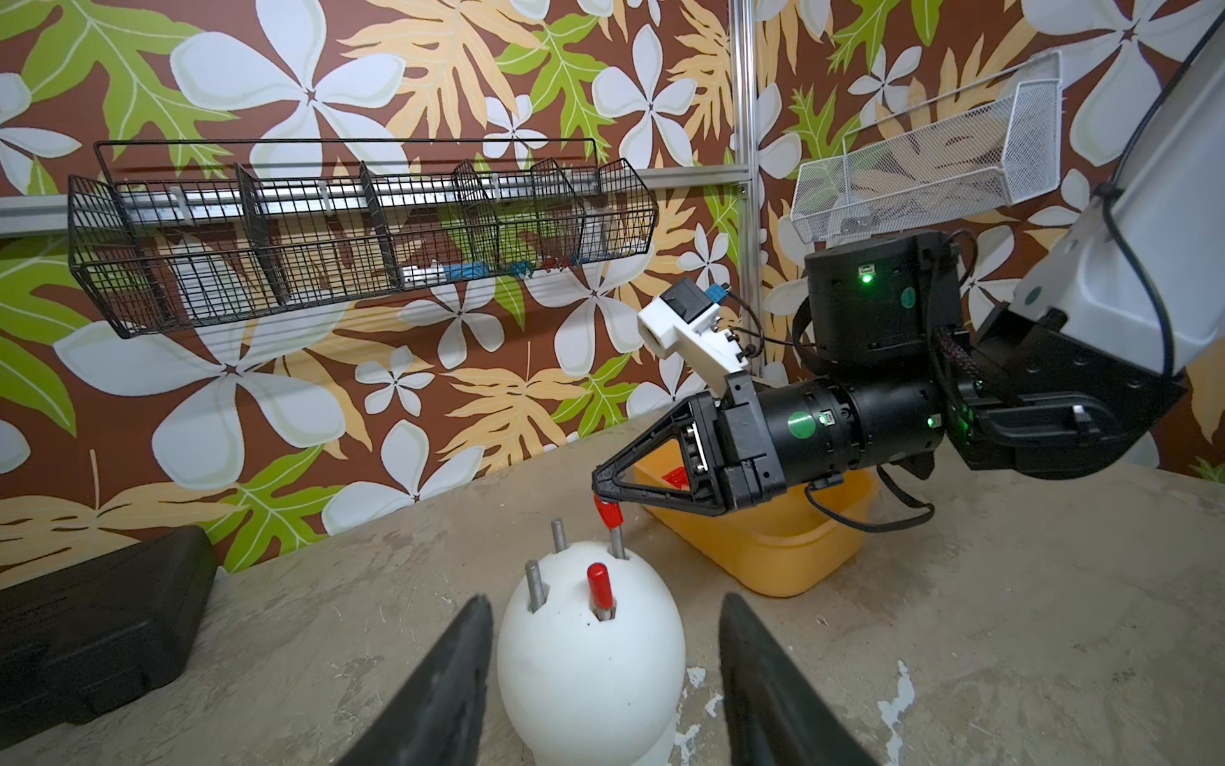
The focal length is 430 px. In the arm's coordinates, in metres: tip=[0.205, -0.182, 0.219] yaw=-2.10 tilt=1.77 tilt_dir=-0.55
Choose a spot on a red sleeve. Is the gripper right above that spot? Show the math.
Red sleeve: pixel (598, 585)
Where the gripper would land: below the picture
Error right in the picture: about -0.014 m
Error up in the picture: about 0.116 m
Picture right, in the arm's axes = (cos(yaw), sin(yaw)) = (cos(-2.10), sin(-2.10)) = (-0.505, -0.863)
Picture up, in the arm's axes = (-sin(yaw), cos(yaw)) = (0.863, -0.505)
Move = error right * picture right + error up * picture up = -0.014 * (-0.505, -0.863) + 0.116 * (0.863, -0.505) = (0.107, -0.046) m
Target = tip + move = (0.205, -0.182) + (0.107, -0.046) = (0.312, -0.228) m
Length of the move = sqrt(0.107^2 + (-0.046)^2) = 0.116 m
Lined up (within 0.02 m)? 0.116 >= 0.02, so no
